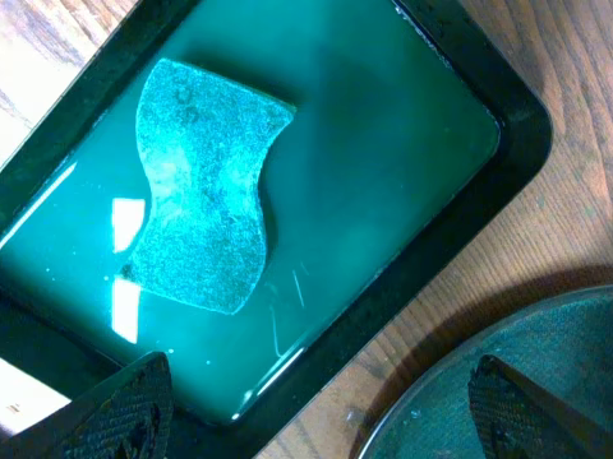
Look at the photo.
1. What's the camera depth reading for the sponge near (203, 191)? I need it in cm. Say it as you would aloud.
Twenty centimetres
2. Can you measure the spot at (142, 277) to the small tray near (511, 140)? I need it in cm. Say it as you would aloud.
Twenty-one centimetres
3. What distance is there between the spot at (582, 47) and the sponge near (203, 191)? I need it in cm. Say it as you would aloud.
Twenty-three centimetres
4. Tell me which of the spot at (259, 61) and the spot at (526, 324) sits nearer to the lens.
The spot at (259, 61)
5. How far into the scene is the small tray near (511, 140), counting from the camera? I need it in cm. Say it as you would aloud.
Twenty-three centimetres
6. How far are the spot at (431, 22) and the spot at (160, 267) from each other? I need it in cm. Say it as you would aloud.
Nineteen centimetres
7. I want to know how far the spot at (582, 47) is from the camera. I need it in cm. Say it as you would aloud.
Twenty-three centimetres
